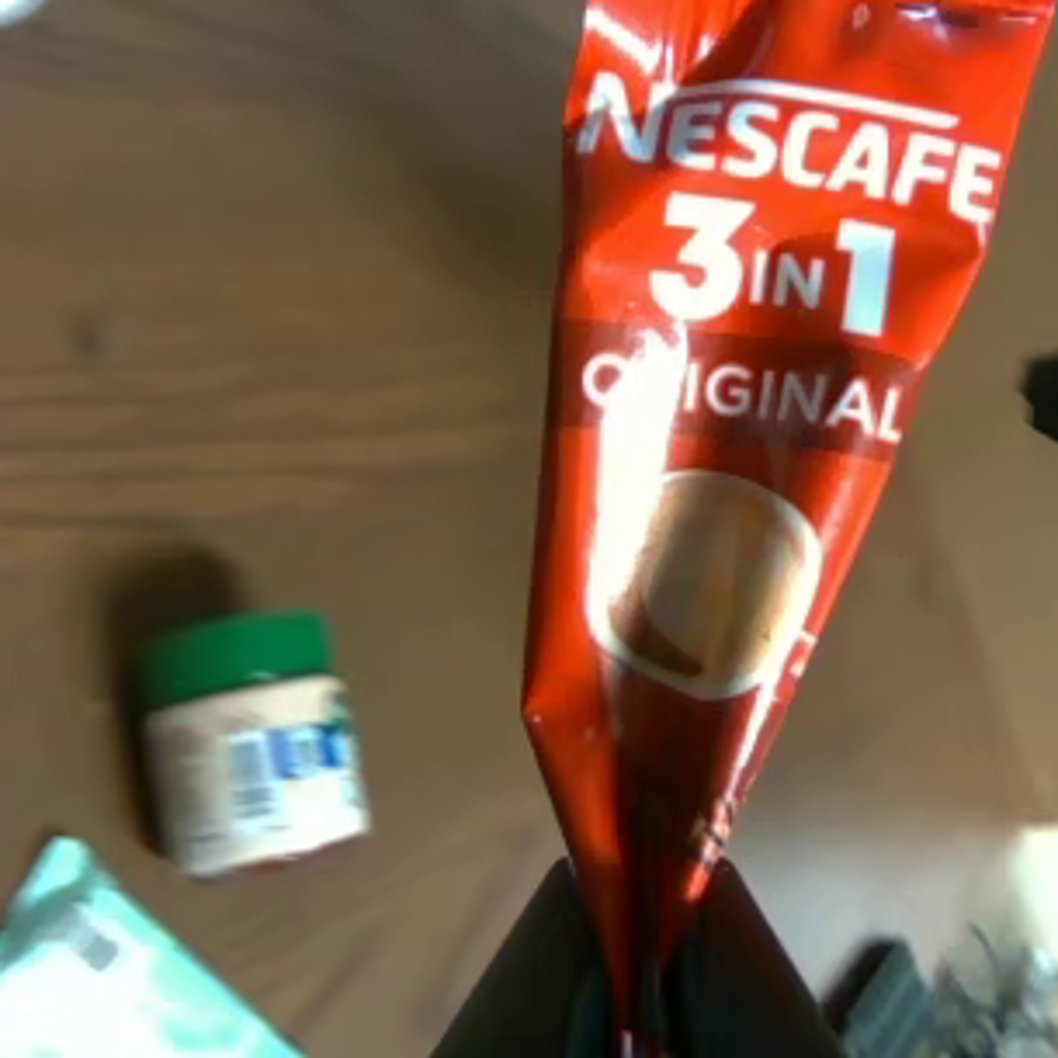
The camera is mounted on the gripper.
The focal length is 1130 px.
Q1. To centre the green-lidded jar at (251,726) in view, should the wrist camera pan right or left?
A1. Left

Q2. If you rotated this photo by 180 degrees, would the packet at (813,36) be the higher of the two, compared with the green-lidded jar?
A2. No

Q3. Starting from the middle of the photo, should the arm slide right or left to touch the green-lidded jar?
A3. Left

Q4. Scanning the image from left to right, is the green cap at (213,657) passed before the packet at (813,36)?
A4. Yes

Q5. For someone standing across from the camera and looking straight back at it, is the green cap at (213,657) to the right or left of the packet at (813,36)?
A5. Right

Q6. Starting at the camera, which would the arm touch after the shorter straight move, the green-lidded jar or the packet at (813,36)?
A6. The packet

